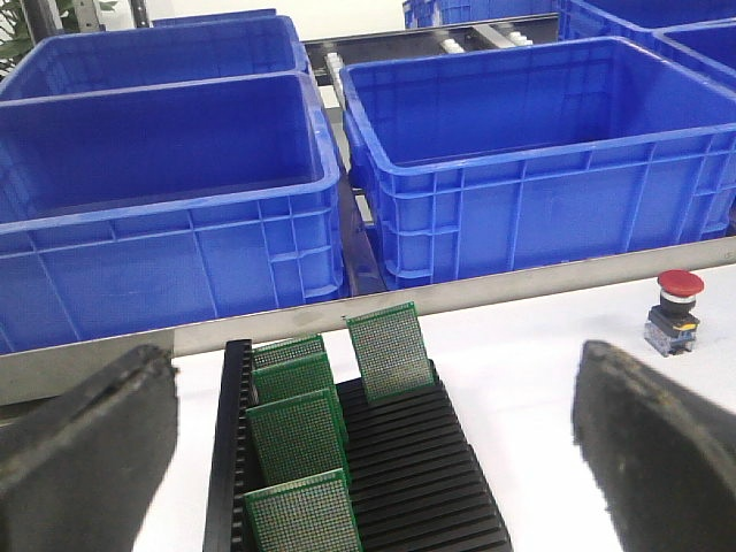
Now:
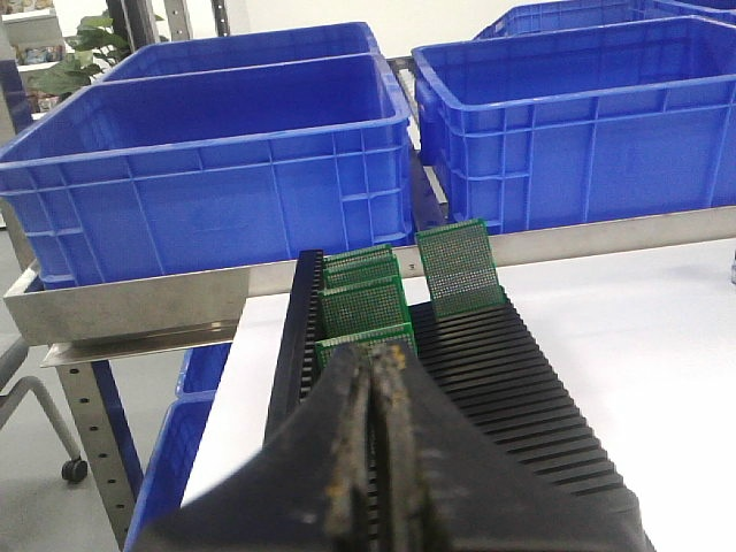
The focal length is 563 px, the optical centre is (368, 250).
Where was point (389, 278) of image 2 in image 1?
[320, 392]
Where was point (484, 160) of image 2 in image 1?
[414, 217]
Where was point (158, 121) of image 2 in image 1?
[63, 143]
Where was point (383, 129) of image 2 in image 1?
[312, 195]
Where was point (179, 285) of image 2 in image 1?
[98, 350]
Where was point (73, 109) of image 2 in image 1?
out of view
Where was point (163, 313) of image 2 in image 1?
[82, 376]
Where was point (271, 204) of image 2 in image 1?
[194, 266]
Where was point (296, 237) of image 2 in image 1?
[222, 295]
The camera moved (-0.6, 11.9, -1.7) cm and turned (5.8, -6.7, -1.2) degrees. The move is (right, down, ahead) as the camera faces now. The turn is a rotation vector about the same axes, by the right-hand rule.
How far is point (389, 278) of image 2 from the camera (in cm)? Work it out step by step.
Same point in image 1: (320, 392)
Lens distortion: small
Corrected for the turn = (320, 392) rotated by (-5.8, 6.7, 1.2) degrees = (382, 453)
Disparity in y = 453 - 278 = 175 px
Pixels from centre = 453 - 250 = 203 px
Depth = (focal length · move down - pixels from centre · move ahead) / disparity = (563 · 11.9 - 203 · (-1.7)) / 175 = (6699.7 - (-345.1)) / 175 = 7044.8 / 175 = 40.3 cm
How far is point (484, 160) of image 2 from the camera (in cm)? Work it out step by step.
Same point in image 1: (414, 217)
Lens distortion: small
Corrected for the turn = (414, 217) rotated by (-5.8, 6.7, 1.2) degrees = (481, 276)
Disparity in y = 276 - 160 = 116 px
Pixels from centre = 276 - 250 = 26 px
Depth = (focal length · move down - pixels from centre · move ahead) / disparity = (563 · 11.9 - 26 · (-1.7)) / 116 = (6699.7 - (-44.2)) / 116 = 6743.9 / 116 = 58.1 cm
